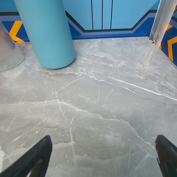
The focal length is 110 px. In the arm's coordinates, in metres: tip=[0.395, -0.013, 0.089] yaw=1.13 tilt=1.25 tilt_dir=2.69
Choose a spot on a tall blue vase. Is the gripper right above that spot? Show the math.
Tall blue vase: pixel (48, 30)
Where the gripper would land: (101, 159)
Offset right in the picture ≈ -0.108 m
Offset up in the picture ≈ 0.187 m
Picture right, in the arm's axes = (cos(yaw), sin(yaw)) = (cos(1.13), sin(1.13)) = (0.427, 0.904)
Picture up, in the arm's axes = (-sin(yaw), cos(yaw)) = (-0.904, 0.427)
Move = offset right * picture right + offset up * picture up = -0.108 * (0.427, 0.904) + 0.187 * (-0.904, 0.427) = (-0.215, -0.018) m
New position = tip + move = (0.395, -0.013) + (-0.215, -0.018) = (0.180, -0.031) m
Distance to move = sqrt((-0.215)^2 + (-0.018)^2) = 0.216 m
Lined up (within 0.02 m)? 0.216 >= 0.02, so no
